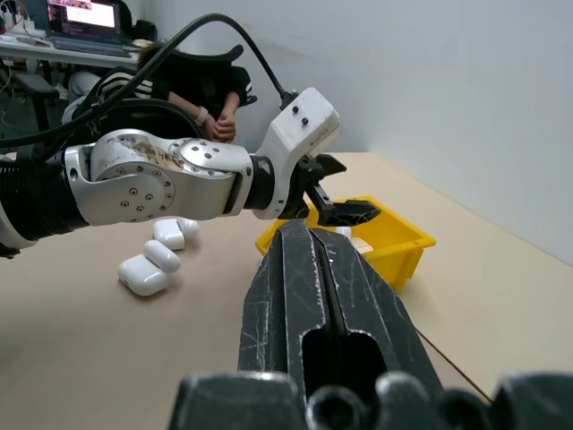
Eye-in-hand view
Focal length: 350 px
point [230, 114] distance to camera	37.2 inches.
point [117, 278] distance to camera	14.2 inches.
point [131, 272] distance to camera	13.6 inches.
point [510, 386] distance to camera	1.7 inches.
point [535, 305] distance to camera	17.4 inches.
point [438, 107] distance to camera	29.0 inches.
